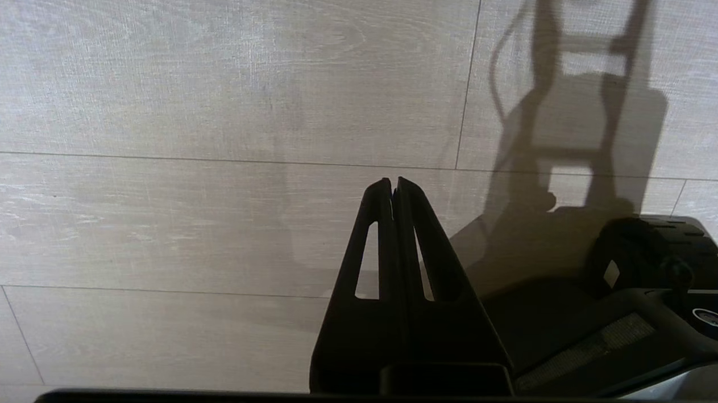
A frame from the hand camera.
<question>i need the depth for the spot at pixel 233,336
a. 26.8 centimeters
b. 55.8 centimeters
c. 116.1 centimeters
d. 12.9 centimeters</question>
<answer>b</answer>
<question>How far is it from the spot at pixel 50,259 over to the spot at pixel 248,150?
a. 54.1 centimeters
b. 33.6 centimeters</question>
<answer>b</answer>
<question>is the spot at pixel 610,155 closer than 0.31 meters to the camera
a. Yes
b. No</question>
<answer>b</answer>
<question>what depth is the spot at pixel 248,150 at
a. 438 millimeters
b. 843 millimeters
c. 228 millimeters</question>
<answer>a</answer>
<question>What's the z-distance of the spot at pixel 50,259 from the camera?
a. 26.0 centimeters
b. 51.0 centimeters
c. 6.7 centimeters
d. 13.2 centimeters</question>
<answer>b</answer>
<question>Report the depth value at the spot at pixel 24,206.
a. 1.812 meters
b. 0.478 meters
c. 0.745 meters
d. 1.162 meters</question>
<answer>b</answer>
